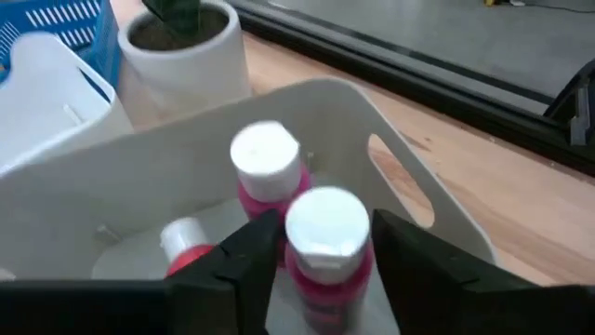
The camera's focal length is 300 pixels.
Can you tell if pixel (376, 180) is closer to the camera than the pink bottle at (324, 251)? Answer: no
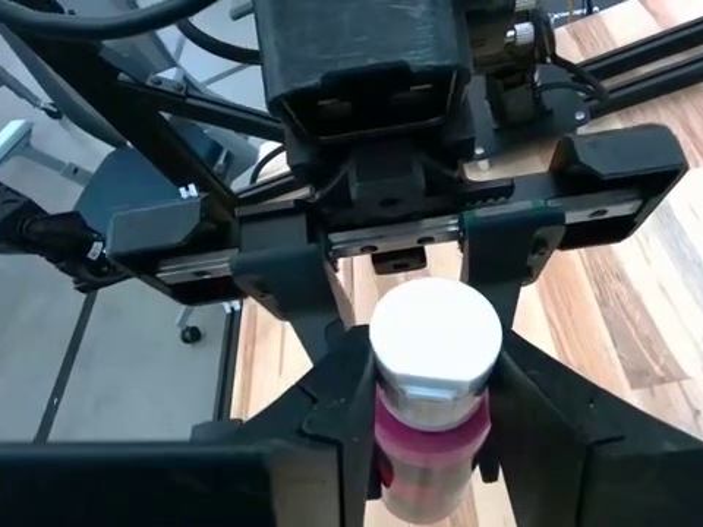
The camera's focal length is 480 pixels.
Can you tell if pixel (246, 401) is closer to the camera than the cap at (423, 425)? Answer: no
